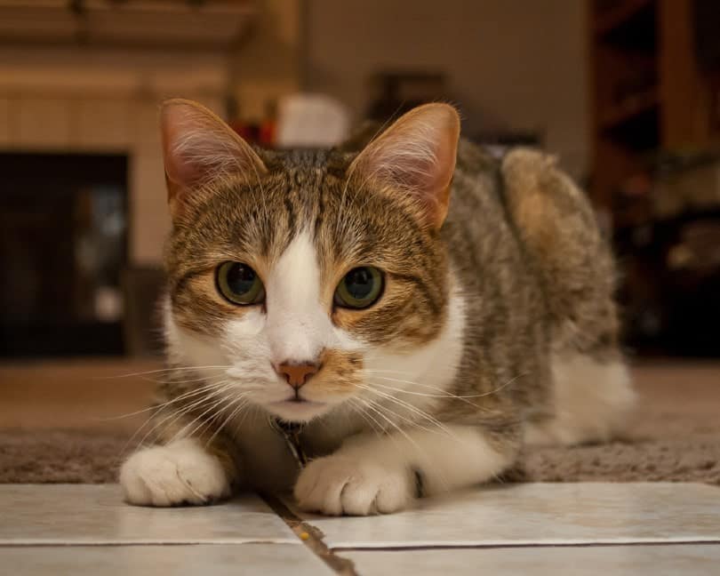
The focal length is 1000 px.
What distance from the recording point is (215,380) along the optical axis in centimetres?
113

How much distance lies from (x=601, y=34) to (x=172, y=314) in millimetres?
6016

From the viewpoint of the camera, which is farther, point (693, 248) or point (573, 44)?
point (573, 44)

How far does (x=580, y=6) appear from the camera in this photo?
22.7 ft

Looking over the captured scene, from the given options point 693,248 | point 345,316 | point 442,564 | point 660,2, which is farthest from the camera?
point 660,2

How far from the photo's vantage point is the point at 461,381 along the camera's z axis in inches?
50.3

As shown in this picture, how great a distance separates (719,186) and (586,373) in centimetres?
339

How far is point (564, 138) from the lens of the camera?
22.6 feet

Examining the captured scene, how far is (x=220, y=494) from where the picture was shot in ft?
3.69

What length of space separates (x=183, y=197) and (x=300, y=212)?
0.19m

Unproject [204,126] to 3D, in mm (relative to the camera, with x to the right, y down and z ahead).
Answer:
(-183, -190, 1180)

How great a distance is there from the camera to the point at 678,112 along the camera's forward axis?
569 cm

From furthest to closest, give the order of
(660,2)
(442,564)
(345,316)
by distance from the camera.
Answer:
(660,2) > (345,316) > (442,564)

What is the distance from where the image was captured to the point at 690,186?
510 centimetres

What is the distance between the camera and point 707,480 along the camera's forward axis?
129 cm

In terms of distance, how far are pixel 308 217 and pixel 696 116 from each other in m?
4.96

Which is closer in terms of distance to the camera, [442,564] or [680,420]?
[442,564]

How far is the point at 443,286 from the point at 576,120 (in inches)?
234

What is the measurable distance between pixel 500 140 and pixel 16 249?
300 cm

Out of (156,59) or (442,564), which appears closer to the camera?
(442,564)

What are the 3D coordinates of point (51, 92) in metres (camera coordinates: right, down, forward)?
(-1.90, -1.20, 6.18)

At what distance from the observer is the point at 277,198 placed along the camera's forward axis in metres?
1.13

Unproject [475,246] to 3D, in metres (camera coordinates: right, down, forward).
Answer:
(0.18, -0.06, 1.57)
